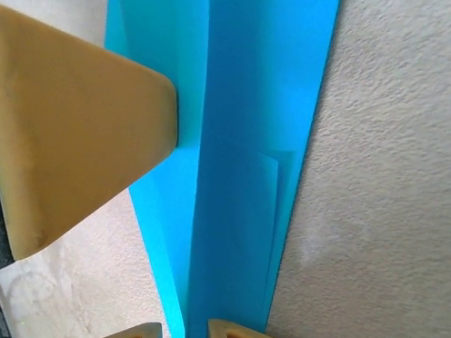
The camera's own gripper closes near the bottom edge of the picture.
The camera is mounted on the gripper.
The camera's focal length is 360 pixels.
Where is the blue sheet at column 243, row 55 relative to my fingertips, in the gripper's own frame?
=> 12 mm right, 67 mm up, 14 mm forward
